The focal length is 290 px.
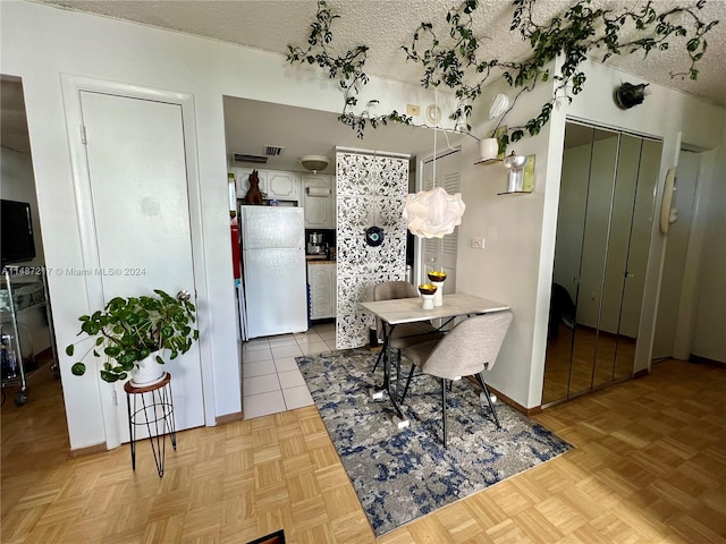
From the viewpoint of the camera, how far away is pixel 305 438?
1.88 m

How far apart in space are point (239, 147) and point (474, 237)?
251 cm

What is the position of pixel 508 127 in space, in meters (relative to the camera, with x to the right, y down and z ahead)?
(1.08, -1.07, 2.14)

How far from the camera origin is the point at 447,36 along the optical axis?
175 centimetres

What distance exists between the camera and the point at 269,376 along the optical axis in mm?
2707

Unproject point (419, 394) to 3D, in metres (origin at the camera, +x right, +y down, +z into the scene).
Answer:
(0.46, 1.01, 2.36)

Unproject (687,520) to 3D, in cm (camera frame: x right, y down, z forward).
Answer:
(150, 115, 133)

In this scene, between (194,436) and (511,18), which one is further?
(194,436)

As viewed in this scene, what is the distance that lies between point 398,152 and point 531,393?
8.59 feet

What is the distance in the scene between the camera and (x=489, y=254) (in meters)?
2.34

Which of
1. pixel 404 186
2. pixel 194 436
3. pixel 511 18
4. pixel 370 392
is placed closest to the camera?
pixel 511 18

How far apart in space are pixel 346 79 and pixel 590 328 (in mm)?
2726

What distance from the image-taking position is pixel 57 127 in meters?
1.53

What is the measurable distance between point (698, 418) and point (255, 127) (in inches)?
158

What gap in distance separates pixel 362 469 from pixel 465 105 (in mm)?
2779

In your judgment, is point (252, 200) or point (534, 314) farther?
point (252, 200)

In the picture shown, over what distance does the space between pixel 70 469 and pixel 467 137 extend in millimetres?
3559

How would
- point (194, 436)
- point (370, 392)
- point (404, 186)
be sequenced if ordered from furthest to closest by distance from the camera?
point (404, 186), point (370, 392), point (194, 436)

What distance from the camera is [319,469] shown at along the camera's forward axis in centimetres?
162

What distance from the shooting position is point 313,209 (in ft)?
14.0

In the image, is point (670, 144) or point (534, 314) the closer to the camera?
point (534, 314)

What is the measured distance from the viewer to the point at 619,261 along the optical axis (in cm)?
236

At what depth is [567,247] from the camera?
6.81 ft
